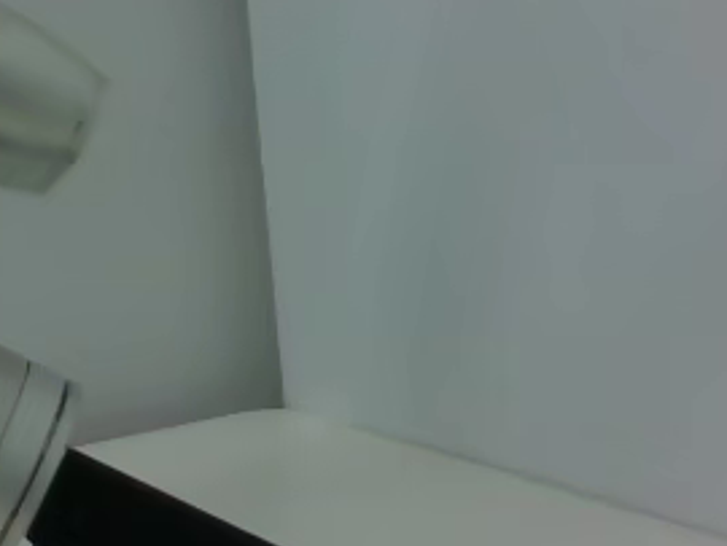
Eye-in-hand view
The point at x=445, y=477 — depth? about 80.3 cm
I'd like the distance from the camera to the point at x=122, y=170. about 91.7 cm
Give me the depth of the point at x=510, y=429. about 80.0 cm
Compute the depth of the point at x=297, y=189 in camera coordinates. about 92.1 cm
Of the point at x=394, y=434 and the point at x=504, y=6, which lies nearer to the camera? the point at x=504, y=6
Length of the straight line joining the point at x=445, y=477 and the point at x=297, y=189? about 20.4 cm
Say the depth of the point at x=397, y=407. about 87.3 cm
